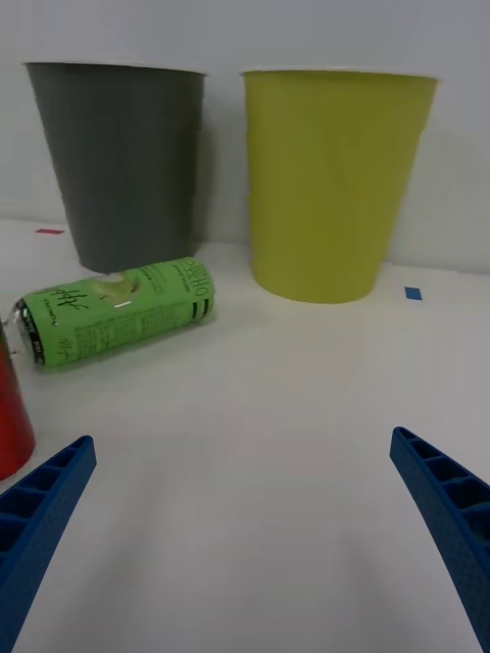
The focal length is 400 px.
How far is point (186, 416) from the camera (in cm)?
29.2
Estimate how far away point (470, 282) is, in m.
0.543
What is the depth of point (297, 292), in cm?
46.2
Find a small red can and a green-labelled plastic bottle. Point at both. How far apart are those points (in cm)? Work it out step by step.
Small red can: pixel (15, 432), depth ~ 22.8 cm
Green-labelled plastic bottle: pixel (66, 322), depth ~ 30.5 cm
Gap in the image plane ~ 6.4 cm
Depth gap = 30.5 - 22.8 = 7.7 cm
Total distance = sqrt(gap in the image plane**2 + depth gap**2) = sqrt(6.4**2 + 7.7**2) = 10.0 cm
